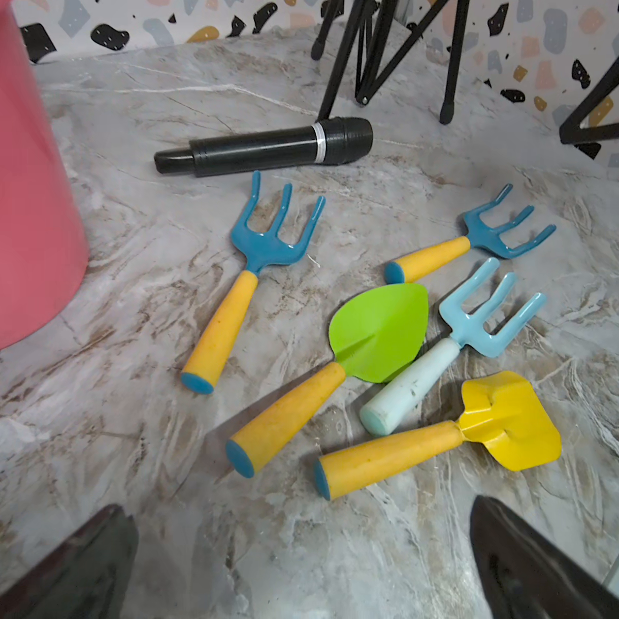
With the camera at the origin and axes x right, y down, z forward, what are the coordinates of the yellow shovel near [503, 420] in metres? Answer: (0.144, 0.066, 0.249)
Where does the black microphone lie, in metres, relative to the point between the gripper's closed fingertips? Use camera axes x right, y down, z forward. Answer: (0.034, -0.233, 0.277)
